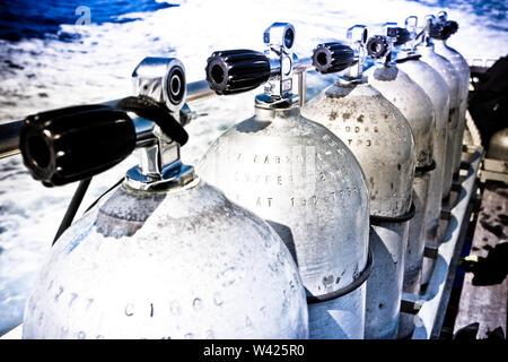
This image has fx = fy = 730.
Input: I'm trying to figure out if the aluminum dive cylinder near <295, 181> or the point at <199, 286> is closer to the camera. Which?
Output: the point at <199, 286>
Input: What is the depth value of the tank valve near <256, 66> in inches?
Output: 26.8 in
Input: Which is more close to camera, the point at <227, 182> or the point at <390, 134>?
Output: the point at <227, 182>
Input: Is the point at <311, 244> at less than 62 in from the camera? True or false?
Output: true
